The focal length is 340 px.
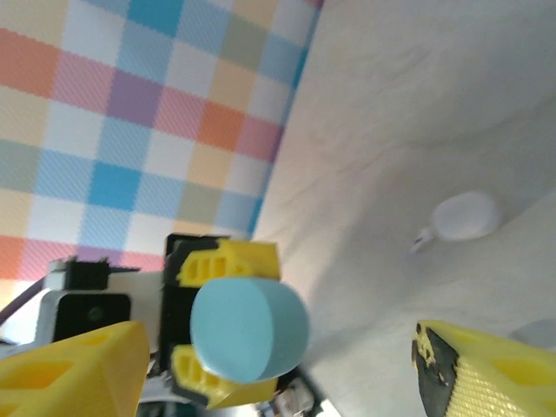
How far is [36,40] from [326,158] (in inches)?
20.46

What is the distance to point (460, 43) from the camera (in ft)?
1.249

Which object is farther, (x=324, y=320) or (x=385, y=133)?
(x=324, y=320)

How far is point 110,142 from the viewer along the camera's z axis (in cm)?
64.7

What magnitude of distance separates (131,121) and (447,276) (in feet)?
1.950

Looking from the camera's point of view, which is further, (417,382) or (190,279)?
(417,382)

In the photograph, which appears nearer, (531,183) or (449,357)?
(449,357)

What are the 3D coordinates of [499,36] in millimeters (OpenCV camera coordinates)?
(228, -175, 342)

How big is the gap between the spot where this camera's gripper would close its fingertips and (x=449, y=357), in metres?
0.042

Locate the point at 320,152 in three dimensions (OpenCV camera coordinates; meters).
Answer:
(0.080, -0.099, 0.588)

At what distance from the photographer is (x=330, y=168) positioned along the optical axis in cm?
55.3

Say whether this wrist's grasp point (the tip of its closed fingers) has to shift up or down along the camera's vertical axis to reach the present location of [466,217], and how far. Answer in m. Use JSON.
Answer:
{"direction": "up", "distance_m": 0.028}

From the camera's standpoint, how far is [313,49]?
2.236ft

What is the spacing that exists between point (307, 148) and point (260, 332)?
52.4 centimetres

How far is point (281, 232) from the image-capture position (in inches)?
25.67

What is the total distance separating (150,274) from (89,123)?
20.31 inches

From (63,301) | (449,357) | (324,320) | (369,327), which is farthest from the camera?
(324,320)

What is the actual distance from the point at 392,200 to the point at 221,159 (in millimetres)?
423

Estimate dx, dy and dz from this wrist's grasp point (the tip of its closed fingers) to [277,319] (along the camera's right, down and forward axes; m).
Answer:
(0.000, 0.006, 0.036)

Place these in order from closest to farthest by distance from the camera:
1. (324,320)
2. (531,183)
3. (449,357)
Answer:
(449,357)
(531,183)
(324,320)

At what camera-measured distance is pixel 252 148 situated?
2.514 feet

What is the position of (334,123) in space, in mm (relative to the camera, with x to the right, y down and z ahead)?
(100, -143, 567)

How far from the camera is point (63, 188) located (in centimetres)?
63.7

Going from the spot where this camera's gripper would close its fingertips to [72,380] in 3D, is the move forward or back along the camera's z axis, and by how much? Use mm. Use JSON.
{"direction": "back", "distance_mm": 31}

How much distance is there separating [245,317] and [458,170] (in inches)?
12.20

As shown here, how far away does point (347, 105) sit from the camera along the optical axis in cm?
54.2

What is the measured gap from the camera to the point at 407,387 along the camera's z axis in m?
0.357
